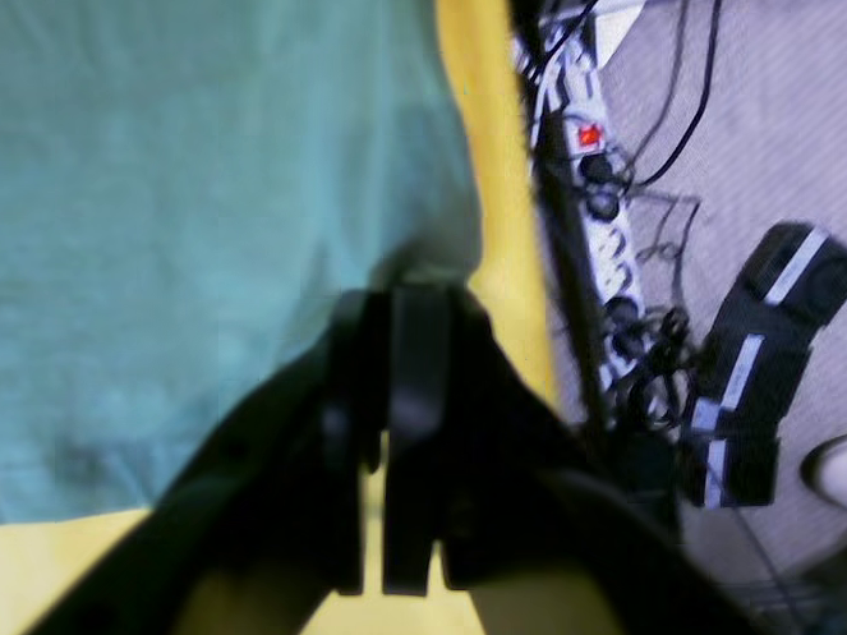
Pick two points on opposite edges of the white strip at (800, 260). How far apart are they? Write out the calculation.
Actual size ≈ 11.1 cm
Opposite edges: (768, 305), (822, 230)
Apparent size = √((822 - 768)² + (305 - 230)²) = 92 px
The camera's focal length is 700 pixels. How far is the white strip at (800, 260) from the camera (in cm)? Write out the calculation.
Distance = focal length · actual size / apparent size = 700 · 11.1 / 92 = 84.5 cm
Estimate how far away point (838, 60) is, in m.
0.824
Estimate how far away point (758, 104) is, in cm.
84.4
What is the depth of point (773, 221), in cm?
87.8
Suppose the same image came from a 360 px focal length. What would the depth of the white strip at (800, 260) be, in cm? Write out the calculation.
Distance = focal length · actual size / apparent size = 360 · 11.1 / 92 = 43.4 cm
